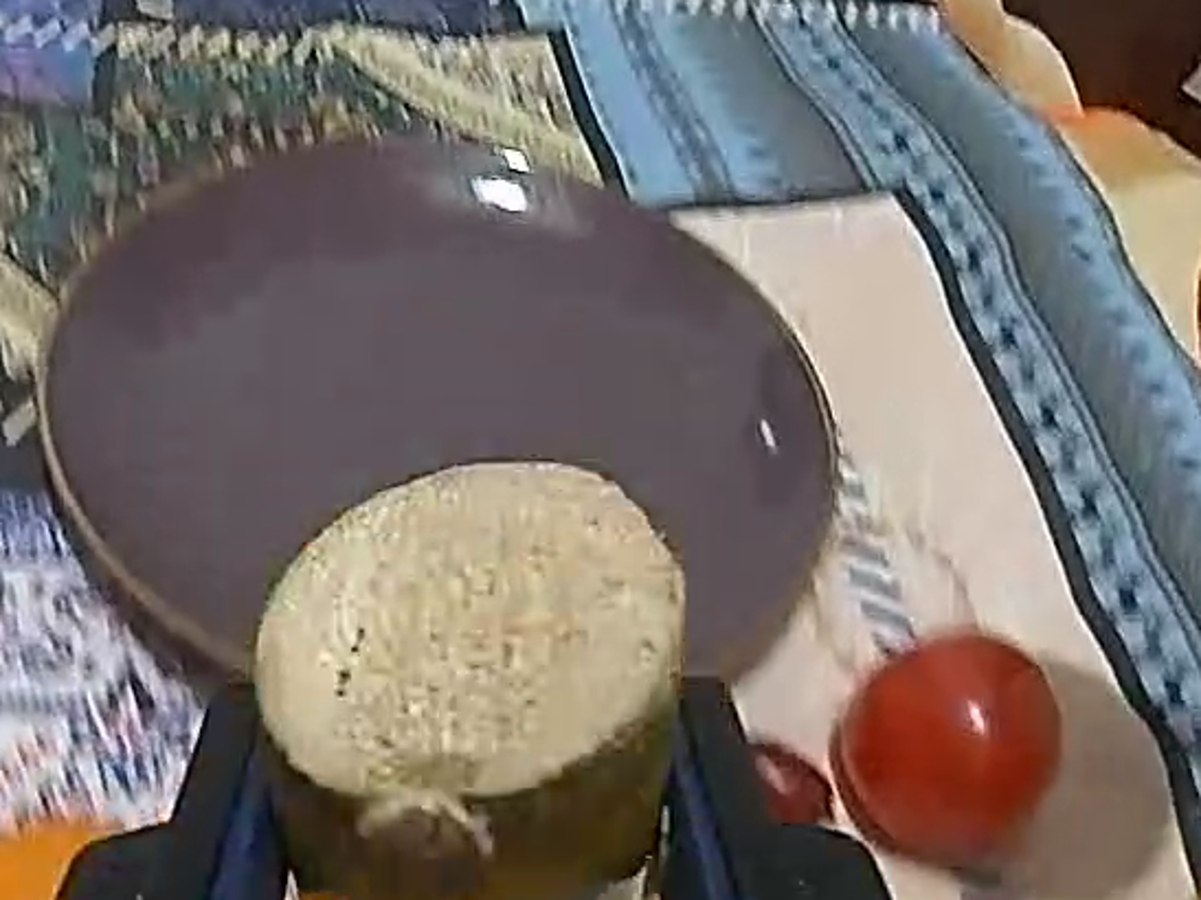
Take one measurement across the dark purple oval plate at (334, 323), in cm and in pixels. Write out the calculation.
Physical size ≈ 19.6 cm
Edges: (40, 401), (824, 408)
Apparent size = √((824 - 40)² + (408 - 401)²) = 784 px
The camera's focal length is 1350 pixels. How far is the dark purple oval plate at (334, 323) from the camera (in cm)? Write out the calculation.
Depth = focal length × physical size / apparent size = 1350 × 19.6 / 784 = 33.8 cm
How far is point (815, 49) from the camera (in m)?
0.513
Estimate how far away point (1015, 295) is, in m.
0.409
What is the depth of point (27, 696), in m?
0.267
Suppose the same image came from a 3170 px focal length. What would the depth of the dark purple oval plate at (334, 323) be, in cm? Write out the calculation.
Depth = focal length × physical size / apparent size = 3170 × 19.6 / 784 = 79.3 cm
